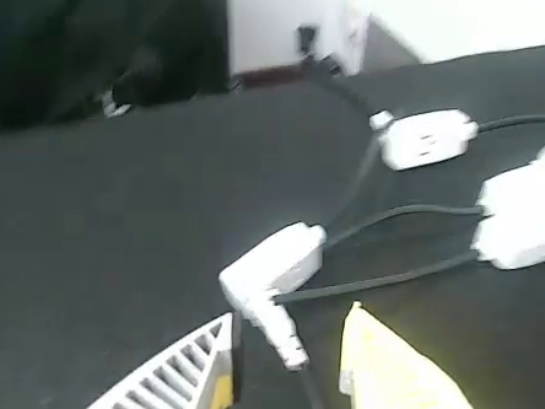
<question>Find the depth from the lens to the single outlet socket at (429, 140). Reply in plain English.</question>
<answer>About 37.3 centimetres from the camera.</answer>
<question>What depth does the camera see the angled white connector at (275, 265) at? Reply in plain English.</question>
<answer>Close to 28.7 centimetres.</answer>
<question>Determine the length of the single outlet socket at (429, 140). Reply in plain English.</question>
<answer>Roughly 6.6 centimetres.</answer>
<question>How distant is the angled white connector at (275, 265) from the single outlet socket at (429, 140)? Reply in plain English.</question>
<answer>The distance is about 15.7 centimetres.</answer>
